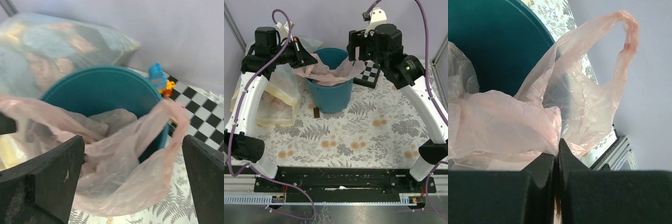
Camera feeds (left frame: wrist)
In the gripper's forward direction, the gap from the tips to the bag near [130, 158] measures 4.2 cm.
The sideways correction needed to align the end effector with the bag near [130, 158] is 0.4 cm to the left.
